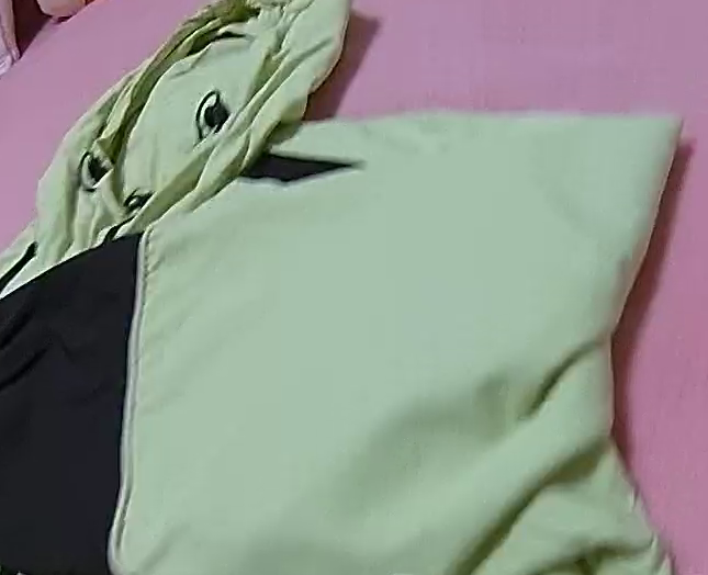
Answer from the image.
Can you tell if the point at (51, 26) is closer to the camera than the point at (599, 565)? No
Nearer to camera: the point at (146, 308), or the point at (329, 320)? The point at (329, 320)
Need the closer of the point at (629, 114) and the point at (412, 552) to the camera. The point at (412, 552)
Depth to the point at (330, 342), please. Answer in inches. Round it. 10 in
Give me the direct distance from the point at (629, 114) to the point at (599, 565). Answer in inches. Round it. 9 in
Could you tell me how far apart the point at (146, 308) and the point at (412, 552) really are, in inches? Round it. 8 in
